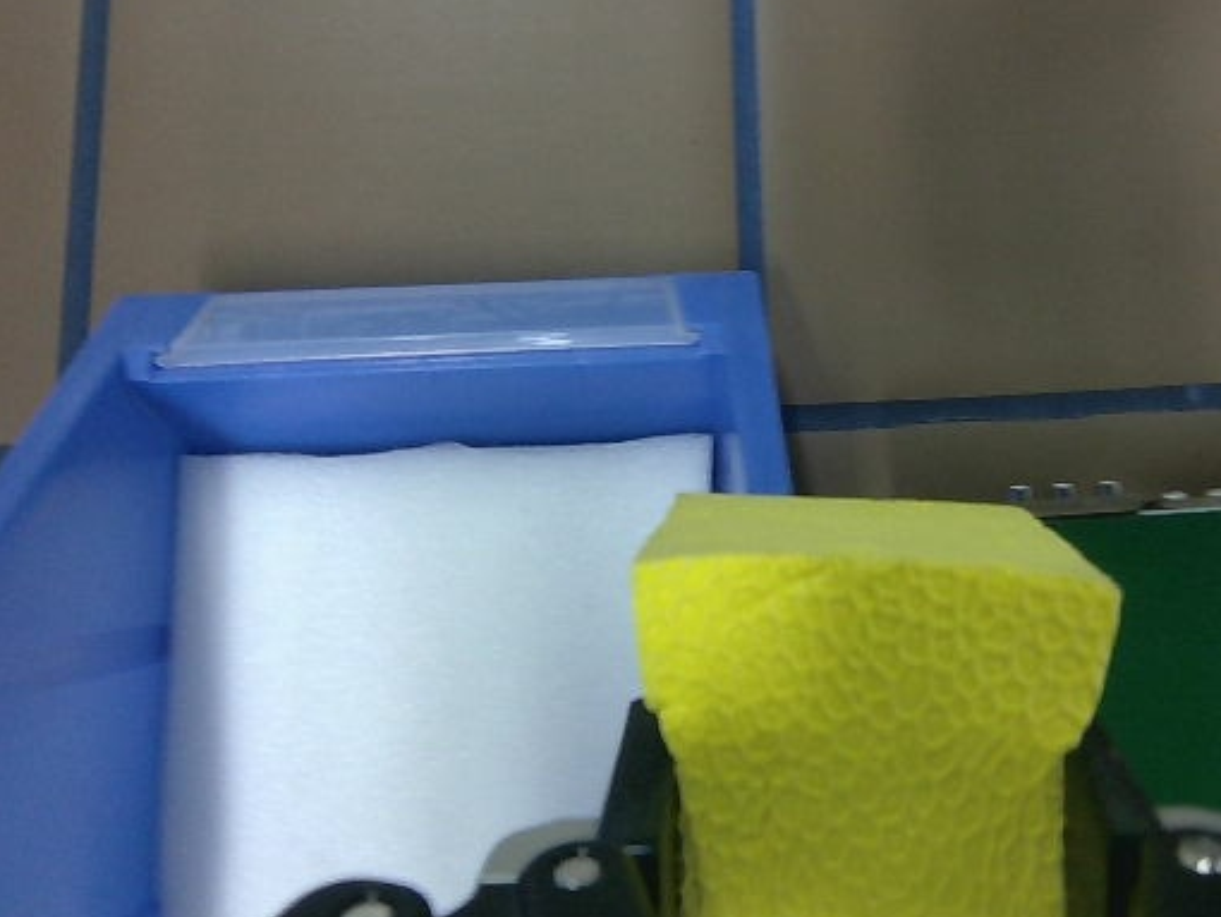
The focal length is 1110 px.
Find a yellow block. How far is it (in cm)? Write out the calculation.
Pixel: (875, 671)
Edges: (659, 714), (1092, 714)
Span in pixels = 1092 - 659 = 433 px
Actual span ≈ 5.3 cm
Depth = focal length · actual span / span in pixels = 1110 · 5.3 / 433 = 13.6 cm
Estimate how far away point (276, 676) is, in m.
0.346
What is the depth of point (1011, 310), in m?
0.417
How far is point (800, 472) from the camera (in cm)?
40.1
